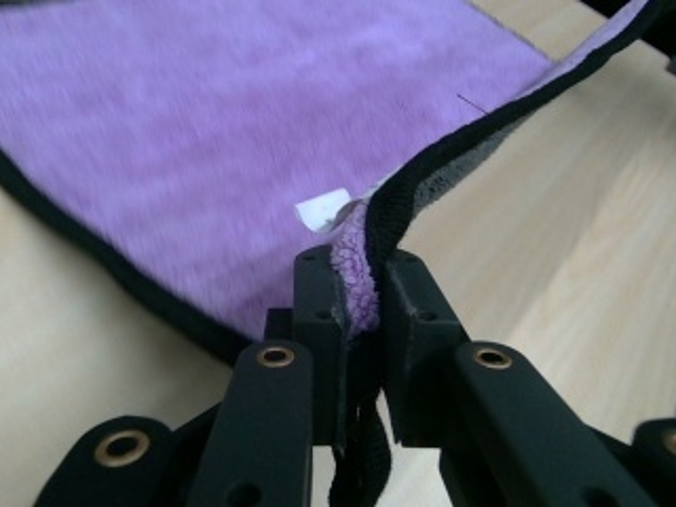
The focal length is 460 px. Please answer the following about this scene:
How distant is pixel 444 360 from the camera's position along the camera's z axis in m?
0.075

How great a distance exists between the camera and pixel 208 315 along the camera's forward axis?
168mm

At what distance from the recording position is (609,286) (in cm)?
25.1

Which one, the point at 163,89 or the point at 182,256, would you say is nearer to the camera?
the point at 182,256

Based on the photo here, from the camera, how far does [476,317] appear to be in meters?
0.210

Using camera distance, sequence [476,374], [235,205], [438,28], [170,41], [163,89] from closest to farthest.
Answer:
[476,374], [235,205], [163,89], [170,41], [438,28]

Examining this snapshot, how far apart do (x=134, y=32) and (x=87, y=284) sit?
159 millimetres

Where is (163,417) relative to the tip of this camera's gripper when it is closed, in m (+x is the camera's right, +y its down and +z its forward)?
(-0.060, 0.045, 0.031)

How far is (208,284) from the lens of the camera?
0.577 ft

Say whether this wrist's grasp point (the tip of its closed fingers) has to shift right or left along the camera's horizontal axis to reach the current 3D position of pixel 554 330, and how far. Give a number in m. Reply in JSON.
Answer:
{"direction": "right", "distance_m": 0.098}

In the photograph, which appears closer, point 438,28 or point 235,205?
point 235,205

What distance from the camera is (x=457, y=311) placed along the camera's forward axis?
0.683 ft

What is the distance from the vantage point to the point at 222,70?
250 millimetres

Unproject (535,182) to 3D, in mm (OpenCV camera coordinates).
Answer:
(120, -43, 284)

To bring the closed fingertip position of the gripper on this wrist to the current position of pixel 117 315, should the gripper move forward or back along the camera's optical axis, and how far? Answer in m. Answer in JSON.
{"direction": "forward", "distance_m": 0.044}

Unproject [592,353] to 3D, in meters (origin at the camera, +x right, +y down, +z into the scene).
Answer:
(0.119, 0.047, 0.220)

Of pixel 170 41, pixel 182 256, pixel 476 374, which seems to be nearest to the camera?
pixel 476 374

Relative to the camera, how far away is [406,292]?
84 millimetres

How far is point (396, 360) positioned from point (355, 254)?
0.026m

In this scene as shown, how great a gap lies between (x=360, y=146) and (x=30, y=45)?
0.563 feet

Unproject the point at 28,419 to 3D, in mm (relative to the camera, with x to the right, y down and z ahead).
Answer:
(-93, 50, 132)

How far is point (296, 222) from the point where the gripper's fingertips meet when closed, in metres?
0.098

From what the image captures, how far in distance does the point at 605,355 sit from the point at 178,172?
0.708ft

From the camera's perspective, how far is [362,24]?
32.7 centimetres

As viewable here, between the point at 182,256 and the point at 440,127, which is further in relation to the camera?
the point at 440,127

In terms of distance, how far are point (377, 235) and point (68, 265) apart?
0.122 m

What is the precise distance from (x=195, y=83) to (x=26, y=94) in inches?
3.08
